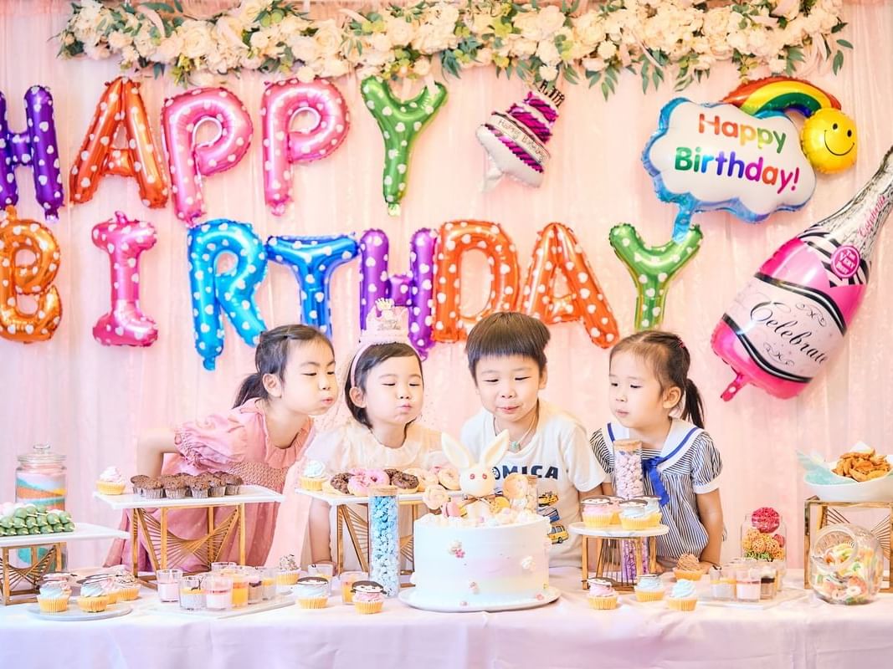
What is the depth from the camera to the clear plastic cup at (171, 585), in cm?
258.8
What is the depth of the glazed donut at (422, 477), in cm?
286.9
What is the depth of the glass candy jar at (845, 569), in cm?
263.3
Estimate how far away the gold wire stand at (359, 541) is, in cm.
292.2
